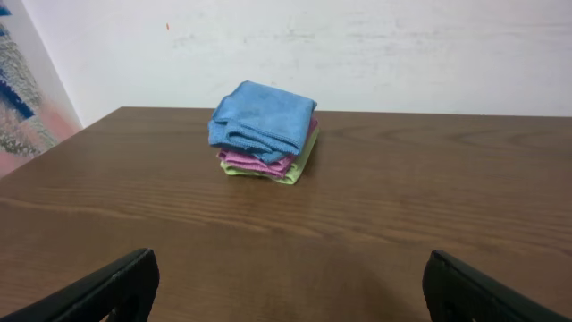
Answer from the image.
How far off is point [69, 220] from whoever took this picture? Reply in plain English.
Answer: Estimated at 36.6 cm.
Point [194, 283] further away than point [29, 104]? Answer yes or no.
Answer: No.
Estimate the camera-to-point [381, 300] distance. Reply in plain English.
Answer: 25.5 cm, roughly.
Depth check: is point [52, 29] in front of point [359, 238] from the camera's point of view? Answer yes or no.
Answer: No.
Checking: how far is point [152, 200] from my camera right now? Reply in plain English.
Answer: 39.1 cm or so.
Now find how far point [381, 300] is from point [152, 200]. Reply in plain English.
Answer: That's roughly 30.7 cm.
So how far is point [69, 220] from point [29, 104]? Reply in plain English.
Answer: Around 52.3 cm, point to point.
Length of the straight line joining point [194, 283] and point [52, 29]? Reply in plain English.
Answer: Close to 77.6 cm.
